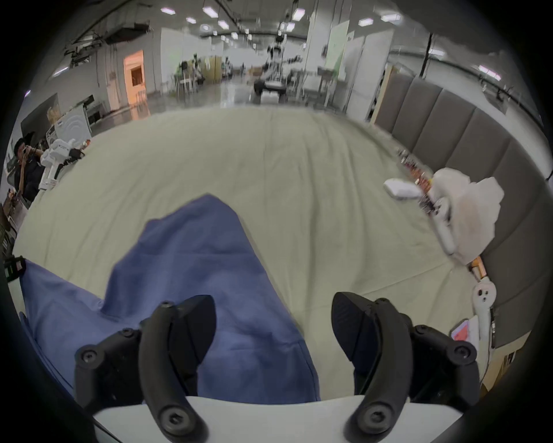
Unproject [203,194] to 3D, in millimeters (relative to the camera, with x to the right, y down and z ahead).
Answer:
(-110, -41, 228)

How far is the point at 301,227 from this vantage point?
20.9 cm

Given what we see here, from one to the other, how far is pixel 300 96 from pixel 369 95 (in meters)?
1.752

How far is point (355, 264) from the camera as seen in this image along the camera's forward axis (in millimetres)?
182

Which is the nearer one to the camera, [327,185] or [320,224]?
[320,224]

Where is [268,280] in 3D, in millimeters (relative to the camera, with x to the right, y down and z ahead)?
(-8, 60, 161)

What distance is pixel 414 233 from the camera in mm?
228

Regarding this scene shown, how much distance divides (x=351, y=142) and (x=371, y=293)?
0.418 metres

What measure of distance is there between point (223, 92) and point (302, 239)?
4.626 meters

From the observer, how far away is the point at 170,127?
1.336 ft

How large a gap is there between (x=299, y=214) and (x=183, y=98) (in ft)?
15.622

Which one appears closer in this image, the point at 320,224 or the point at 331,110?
the point at 320,224

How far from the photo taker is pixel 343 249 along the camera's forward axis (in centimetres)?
19.4

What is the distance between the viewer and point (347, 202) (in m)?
0.249

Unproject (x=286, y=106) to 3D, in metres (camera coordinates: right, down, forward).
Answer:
(0.165, -2.066, 2.460)

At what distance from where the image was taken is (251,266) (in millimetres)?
168

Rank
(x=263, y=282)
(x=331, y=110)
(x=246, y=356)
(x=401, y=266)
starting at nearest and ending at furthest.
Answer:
(x=246, y=356), (x=263, y=282), (x=401, y=266), (x=331, y=110)

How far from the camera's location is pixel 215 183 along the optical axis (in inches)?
9.65

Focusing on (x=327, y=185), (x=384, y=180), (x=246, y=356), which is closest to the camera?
(x=246, y=356)

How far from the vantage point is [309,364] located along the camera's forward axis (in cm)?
11.1

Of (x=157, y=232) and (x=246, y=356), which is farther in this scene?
(x=157, y=232)

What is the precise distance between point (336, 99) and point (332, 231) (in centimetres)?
392.2

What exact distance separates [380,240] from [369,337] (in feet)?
0.620
